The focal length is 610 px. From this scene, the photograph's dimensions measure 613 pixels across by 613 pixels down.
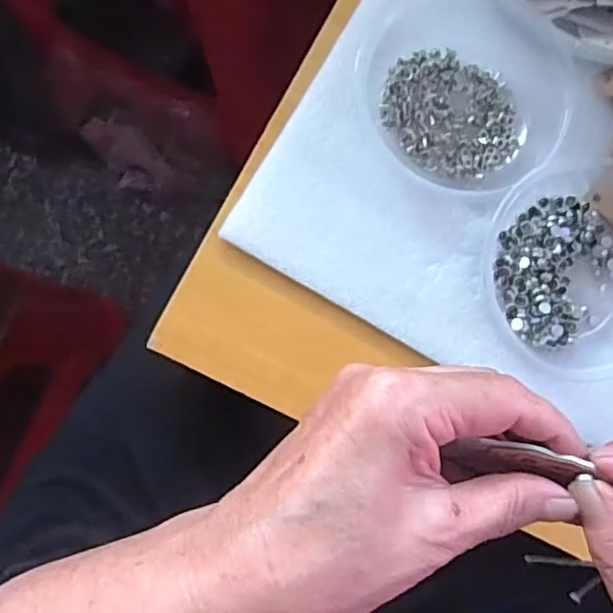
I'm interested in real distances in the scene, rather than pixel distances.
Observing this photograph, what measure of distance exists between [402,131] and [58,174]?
62.2 cm

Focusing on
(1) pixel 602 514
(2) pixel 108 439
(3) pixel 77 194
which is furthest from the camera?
(3) pixel 77 194

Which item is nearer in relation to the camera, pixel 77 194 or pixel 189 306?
pixel 189 306

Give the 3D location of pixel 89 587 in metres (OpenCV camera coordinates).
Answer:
(-0.065, 0.086, 0.204)

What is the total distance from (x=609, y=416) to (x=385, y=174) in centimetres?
18.8

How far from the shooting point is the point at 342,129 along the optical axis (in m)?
0.338

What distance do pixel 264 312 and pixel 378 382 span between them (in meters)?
0.160

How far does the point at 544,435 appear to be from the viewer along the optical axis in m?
0.199

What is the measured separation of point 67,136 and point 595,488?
773 millimetres

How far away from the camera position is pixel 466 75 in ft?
1.100

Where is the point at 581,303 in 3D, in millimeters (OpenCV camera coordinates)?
(158, -2, 329)

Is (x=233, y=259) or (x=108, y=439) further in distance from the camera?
(x=108, y=439)

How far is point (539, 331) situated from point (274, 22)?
1.106 ft

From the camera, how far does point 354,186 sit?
0.337 metres

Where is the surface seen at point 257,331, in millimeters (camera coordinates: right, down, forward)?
(-24, 14, 342)

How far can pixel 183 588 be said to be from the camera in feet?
0.629

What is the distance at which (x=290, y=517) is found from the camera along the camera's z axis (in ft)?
0.609

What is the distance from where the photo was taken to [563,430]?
200 mm

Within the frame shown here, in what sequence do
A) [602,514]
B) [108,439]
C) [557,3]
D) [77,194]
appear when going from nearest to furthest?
1. [602,514]
2. [557,3]
3. [108,439]
4. [77,194]

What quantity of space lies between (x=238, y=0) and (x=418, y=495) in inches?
16.84

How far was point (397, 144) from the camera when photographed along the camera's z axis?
1.092 feet

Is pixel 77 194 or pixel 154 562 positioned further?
pixel 77 194

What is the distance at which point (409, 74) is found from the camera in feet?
1.088
